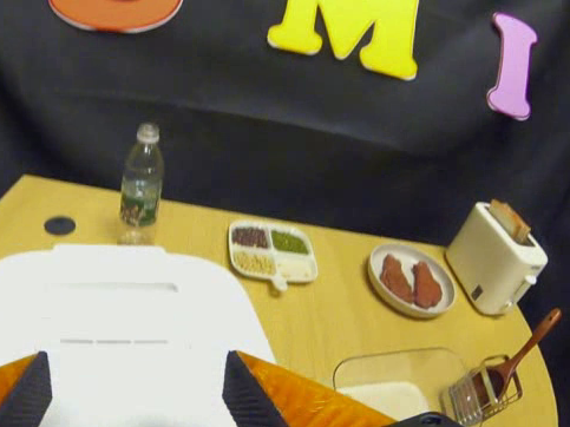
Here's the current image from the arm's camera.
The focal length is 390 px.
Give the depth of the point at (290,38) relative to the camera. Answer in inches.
26.3 inches.

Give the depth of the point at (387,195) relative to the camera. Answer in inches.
34.6 inches.

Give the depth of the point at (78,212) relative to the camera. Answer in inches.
21.6 inches.

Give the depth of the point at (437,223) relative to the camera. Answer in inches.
36.1 inches.

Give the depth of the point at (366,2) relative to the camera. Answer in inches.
25.8 inches.

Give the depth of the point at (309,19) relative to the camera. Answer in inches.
25.8 inches.

